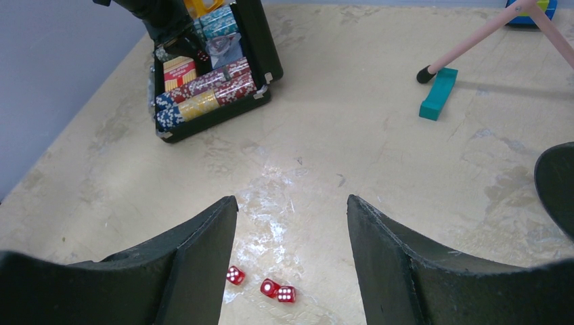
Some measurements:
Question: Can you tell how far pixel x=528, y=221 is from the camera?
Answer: Its depth is about 31.6 centimeters.

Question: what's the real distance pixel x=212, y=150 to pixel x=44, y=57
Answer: About 46.6 centimeters apart.

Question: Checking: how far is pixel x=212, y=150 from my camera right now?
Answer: Estimated at 49.2 centimeters.

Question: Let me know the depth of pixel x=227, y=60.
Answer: Approximately 54.3 centimeters.

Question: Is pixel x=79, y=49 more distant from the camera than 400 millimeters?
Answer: Yes.

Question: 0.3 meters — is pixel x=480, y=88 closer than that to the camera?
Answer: No.

